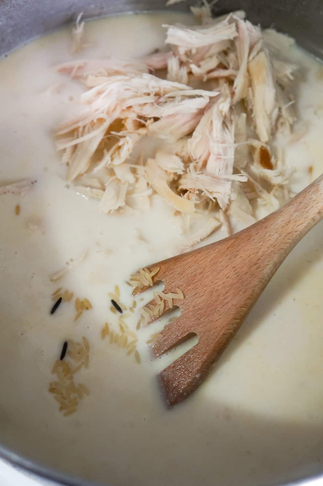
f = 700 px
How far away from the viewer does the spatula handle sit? 33.3 cm
